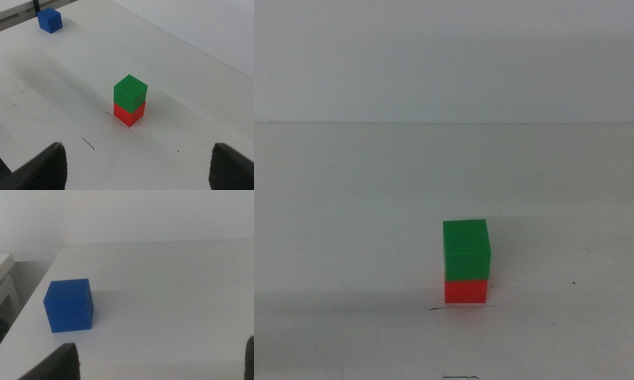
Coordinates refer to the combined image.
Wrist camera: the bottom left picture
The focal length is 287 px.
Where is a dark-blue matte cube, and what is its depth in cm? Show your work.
Pixel: (69, 305)
Opposite edges: (66, 280), (71, 330)
Apparent size = sqrt((71 - 66)^2 + (330 - 280)^2) = 50 px
Physical size ≈ 6.9 cm
Depth = focal length * physical size / apparent size = 287 * 6.9 / 50 = 39.6 cm
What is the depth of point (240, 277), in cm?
49.0
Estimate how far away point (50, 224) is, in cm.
61.4
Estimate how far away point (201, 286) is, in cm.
47.1
